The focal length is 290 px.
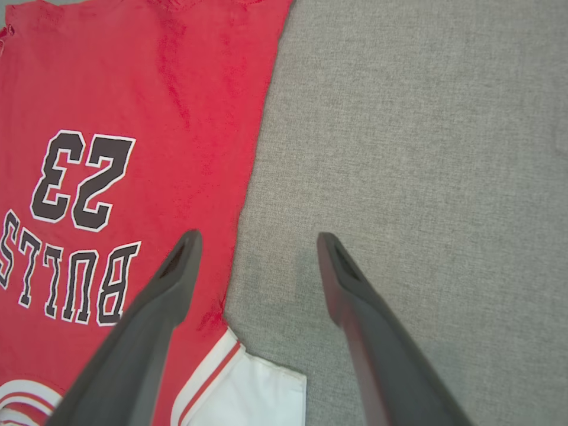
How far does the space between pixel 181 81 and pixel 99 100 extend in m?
0.079

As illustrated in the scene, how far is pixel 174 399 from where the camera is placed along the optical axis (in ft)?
0.640

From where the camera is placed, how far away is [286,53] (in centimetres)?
22.3

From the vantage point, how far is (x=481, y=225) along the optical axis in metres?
0.190

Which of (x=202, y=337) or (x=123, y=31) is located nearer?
(x=202, y=337)

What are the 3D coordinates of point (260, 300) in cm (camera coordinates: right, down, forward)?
(-1.6, 6.0, 19.8)

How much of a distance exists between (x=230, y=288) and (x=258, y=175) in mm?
83

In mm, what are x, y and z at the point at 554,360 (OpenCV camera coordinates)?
(155, 85, 178)

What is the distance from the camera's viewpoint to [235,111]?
0.215 metres

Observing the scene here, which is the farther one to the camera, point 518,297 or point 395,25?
point 395,25

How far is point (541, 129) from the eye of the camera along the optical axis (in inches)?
7.65

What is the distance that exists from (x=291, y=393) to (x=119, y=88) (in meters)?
0.273

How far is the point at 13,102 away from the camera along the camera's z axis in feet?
0.823

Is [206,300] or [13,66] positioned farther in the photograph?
[13,66]

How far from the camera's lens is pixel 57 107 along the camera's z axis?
0.790 feet

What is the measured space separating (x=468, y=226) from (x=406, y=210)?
0.037 m

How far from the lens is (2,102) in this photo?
0.831ft

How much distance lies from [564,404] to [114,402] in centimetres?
24.2

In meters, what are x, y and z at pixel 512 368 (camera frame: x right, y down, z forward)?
(0.133, 0.091, 0.179)

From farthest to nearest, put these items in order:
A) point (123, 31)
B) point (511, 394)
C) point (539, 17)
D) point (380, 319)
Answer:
point (123, 31) > point (539, 17) > point (511, 394) > point (380, 319)

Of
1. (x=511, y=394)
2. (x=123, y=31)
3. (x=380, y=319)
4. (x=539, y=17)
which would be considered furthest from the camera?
(x=123, y=31)

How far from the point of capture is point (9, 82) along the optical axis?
257mm

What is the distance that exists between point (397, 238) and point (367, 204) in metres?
0.028
